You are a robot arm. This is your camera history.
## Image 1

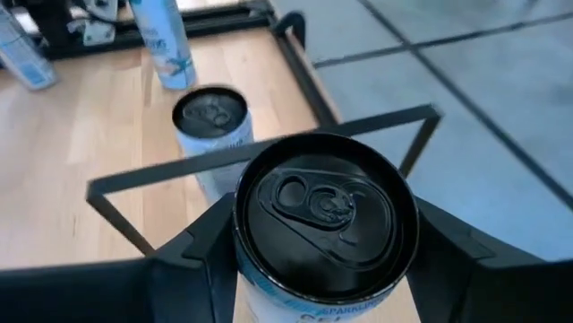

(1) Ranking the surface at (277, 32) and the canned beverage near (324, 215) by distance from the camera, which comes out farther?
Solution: the surface at (277, 32)
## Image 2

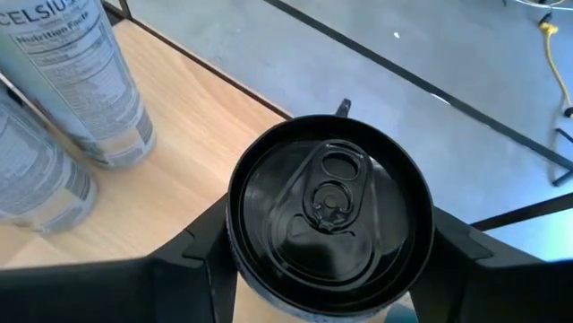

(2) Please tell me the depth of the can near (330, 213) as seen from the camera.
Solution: around 0.08 metres
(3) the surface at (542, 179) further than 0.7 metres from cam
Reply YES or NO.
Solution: YES
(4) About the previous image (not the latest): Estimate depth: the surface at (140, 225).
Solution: around 0.32 metres
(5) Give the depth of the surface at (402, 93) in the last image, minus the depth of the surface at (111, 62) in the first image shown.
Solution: 1.10 metres
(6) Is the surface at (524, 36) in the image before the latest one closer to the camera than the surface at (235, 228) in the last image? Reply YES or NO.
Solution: NO
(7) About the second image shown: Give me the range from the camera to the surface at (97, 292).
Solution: around 0.04 metres
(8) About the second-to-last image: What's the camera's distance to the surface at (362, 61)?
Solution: around 1.87 metres
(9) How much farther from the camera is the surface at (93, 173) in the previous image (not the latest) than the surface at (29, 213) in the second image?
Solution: 0.19 metres
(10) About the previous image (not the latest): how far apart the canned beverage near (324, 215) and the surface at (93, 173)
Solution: around 0.37 metres
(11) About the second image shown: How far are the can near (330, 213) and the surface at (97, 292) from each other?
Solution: around 0.06 metres
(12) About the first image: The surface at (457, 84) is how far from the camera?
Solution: around 1.74 metres
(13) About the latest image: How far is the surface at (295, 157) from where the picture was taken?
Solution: around 0.09 metres
